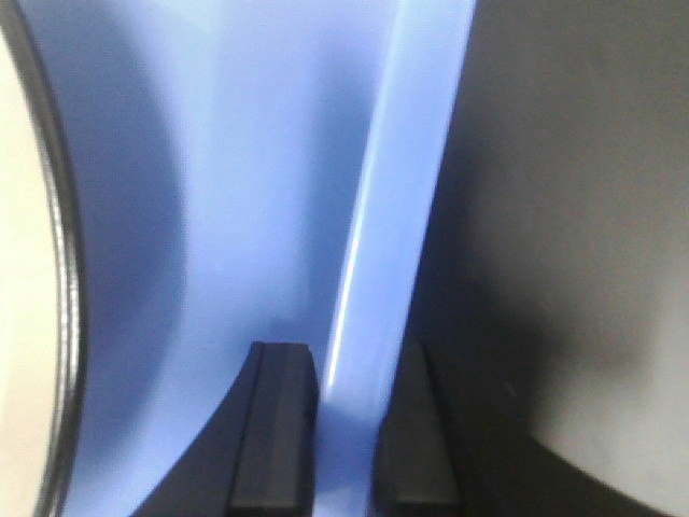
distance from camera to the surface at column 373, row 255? 97 mm
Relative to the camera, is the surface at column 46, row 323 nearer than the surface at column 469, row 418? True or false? False
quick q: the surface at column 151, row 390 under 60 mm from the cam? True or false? False
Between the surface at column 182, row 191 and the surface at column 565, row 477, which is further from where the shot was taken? The surface at column 182, row 191
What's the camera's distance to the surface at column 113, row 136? 132 mm
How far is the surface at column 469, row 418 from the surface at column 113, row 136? 105 mm
